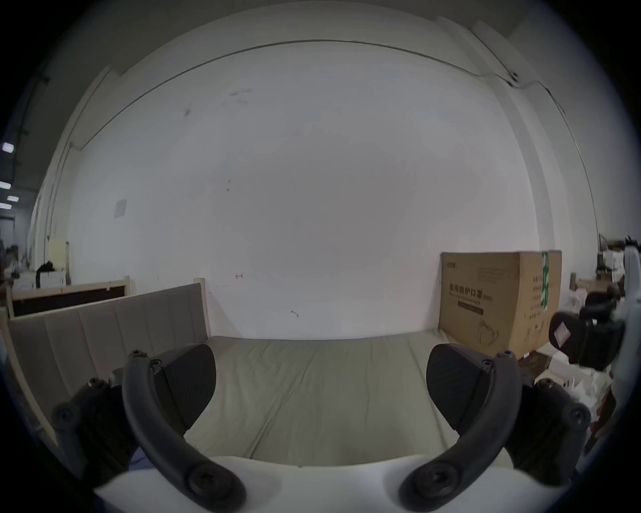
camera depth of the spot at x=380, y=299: 1069 millimeters
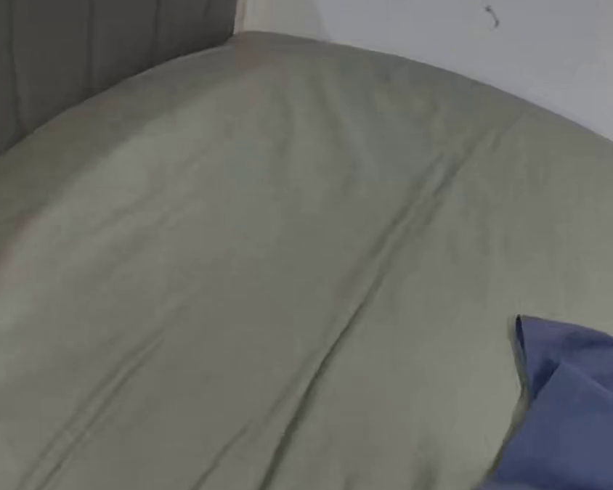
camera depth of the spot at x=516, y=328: 286 millimeters
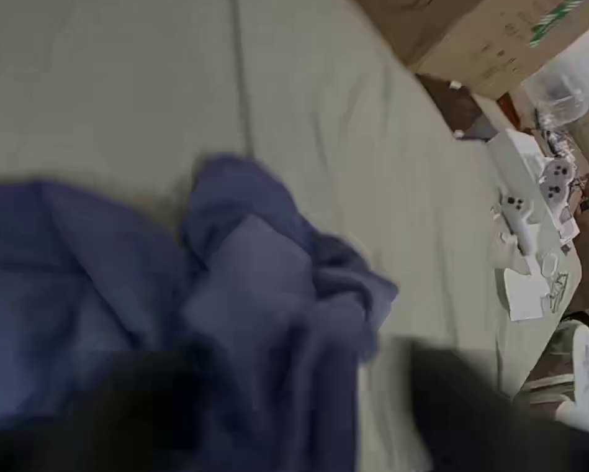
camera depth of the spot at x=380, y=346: 337 millimeters
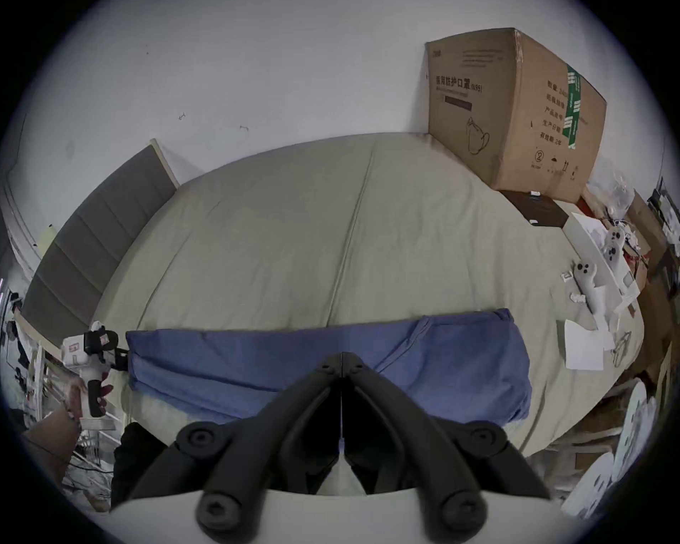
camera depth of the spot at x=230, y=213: 527 millimeters
